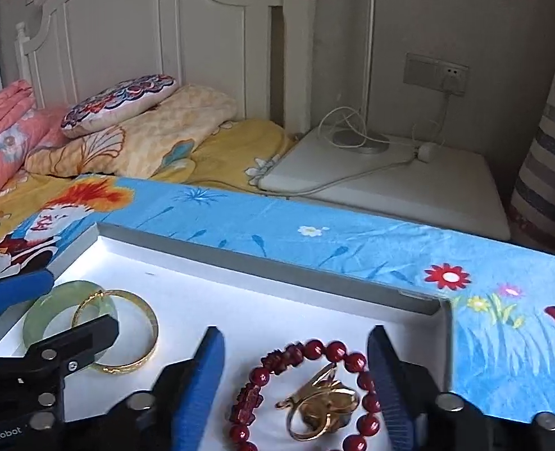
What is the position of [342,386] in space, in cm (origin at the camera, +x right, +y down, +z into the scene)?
(3.4, 8.4, 16.6)

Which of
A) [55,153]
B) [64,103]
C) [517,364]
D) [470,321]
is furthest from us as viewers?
[64,103]

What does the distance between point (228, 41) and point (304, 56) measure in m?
0.245

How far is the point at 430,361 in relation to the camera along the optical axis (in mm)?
182

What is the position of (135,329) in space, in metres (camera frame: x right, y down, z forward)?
(-0.100, 0.071, 0.221)

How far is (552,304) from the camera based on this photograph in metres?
0.221

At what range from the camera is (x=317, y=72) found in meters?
0.931

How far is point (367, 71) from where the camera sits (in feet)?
2.662

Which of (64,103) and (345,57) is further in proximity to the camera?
(64,103)

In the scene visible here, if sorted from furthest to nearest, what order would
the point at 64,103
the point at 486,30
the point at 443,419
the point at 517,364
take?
the point at 64,103 → the point at 486,30 → the point at 517,364 → the point at 443,419

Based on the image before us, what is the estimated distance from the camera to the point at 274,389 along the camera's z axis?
0.601 feet

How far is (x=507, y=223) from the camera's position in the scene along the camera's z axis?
582mm

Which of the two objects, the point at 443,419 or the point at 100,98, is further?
the point at 100,98

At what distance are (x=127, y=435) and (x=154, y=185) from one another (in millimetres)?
364

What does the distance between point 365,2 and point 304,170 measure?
1.606 ft

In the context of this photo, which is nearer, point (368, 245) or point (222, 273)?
point (222, 273)

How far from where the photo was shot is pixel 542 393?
0.159 m

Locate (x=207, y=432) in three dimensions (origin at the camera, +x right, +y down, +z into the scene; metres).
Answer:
(-0.040, 0.111, 0.161)

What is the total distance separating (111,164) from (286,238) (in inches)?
24.14

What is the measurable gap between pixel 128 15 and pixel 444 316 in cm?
130.8

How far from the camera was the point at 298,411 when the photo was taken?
0.170m

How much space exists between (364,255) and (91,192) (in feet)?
1.098

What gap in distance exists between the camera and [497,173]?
0.862 metres
